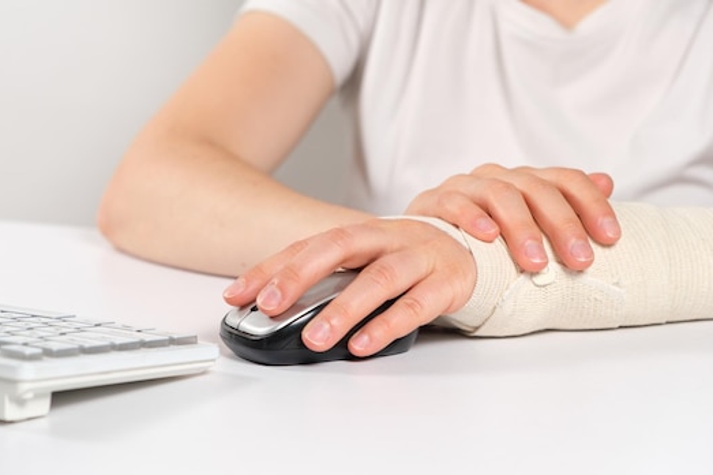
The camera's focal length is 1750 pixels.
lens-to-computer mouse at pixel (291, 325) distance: 0.89 meters
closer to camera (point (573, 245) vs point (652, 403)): point (652, 403)
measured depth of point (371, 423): 0.80 meters
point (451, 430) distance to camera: 0.79 meters
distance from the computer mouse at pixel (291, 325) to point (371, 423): 0.11 meters
